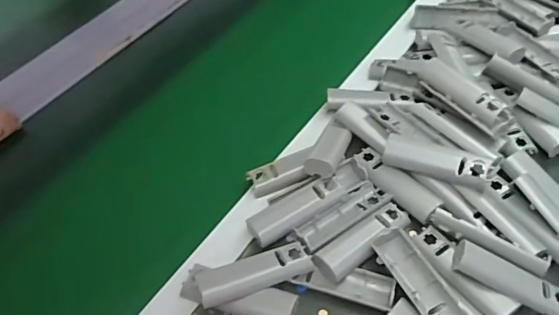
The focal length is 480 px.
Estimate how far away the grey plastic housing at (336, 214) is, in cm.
46.9
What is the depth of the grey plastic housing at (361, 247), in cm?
45.2
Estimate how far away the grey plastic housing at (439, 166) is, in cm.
47.7
